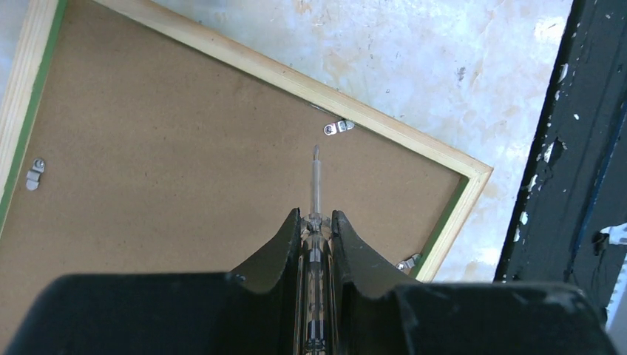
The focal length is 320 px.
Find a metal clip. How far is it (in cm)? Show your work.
Pixel: (35, 171)
Edges: (29, 189), (40, 158)
Span in the image = √((40 - 29)² + (189 - 158)²) = 33 px
True span ≈ 2.4 cm
Depth = focal length × true span / span in the image = 320 × 2.4 / 33 = 23.3 cm
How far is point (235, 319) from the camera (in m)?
0.038
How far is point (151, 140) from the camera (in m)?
0.227
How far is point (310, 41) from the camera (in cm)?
23.4
